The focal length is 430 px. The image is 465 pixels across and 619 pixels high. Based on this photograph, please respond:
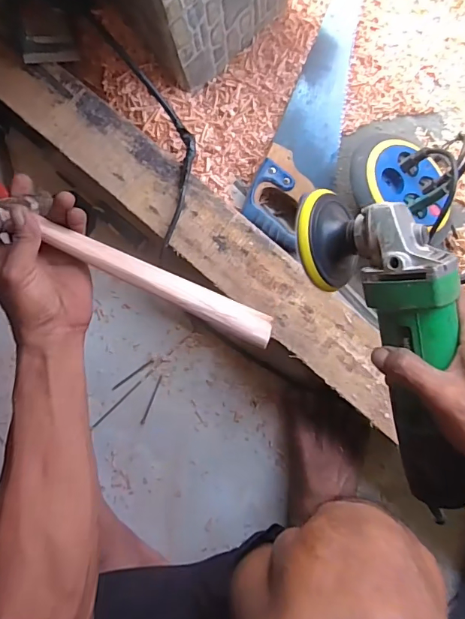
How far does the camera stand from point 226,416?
632mm

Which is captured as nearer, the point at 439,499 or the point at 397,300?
the point at 397,300

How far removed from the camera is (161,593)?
48.3 cm

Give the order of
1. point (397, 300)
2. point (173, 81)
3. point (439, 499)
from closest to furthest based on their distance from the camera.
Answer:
point (397, 300) → point (439, 499) → point (173, 81)

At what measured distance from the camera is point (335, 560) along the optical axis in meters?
0.231

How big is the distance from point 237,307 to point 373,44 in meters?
0.512

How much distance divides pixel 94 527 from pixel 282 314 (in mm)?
292

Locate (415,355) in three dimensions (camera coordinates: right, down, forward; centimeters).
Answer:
(13.9, 3.1, 33.0)

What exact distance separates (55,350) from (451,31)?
0.785 meters

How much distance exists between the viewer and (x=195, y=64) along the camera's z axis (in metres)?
0.550

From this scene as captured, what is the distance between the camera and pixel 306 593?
22.3 cm

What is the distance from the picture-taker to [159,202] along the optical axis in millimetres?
544

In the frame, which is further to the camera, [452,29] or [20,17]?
[452,29]

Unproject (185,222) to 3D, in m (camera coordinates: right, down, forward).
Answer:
(-0.059, -0.117, 0.542)

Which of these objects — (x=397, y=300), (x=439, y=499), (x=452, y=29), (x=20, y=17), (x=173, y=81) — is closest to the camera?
(x=397, y=300)

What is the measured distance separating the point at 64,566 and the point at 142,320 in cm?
33.0

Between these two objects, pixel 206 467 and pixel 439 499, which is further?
pixel 206 467

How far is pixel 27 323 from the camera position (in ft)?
1.233

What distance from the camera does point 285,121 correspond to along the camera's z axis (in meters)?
0.601

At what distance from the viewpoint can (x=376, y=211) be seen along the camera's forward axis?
0.338 m

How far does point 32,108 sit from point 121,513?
0.566 meters

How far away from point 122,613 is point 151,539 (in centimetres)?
16.2

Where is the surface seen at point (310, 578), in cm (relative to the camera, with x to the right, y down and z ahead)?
(3.9, 12.8, 22.8)
